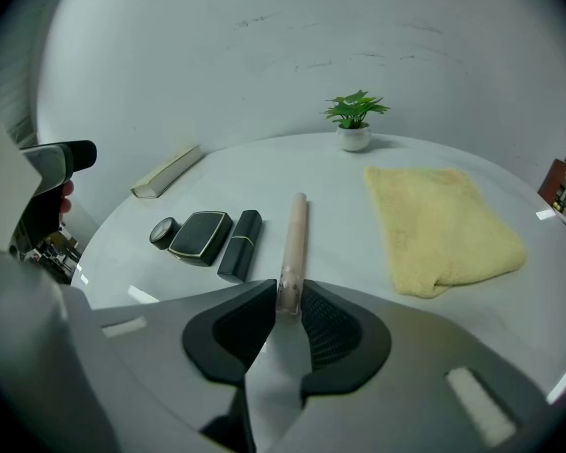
What depth would a depth sensor at the camera report for the spot at pixel x=209, y=156 (cm)? Digits only.
43.5
In the actual world, the spot at pixel x=212, y=257 is how far from the spot at pixel x=330, y=280 (cm)? Digits only.
11.7
For my depth test, please say which of the spot at pixel x=197, y=106 and the spot at pixel x=212, y=257 is the farther object.
spot at pixel x=197, y=106
Could you estimate how much farther the spot at pixel x=379, y=81 is from the camera than the spot at pixel x=330, y=280 (cm)? Digits only.
11.6
What depth would a depth sensor at the camera report for the spot at pixel x=179, y=184 (cm)? Digits only.
34.3
I'd like the distance from the camera to the spot at pixel x=161, y=278. Measure in cm. Digits only.
15.6
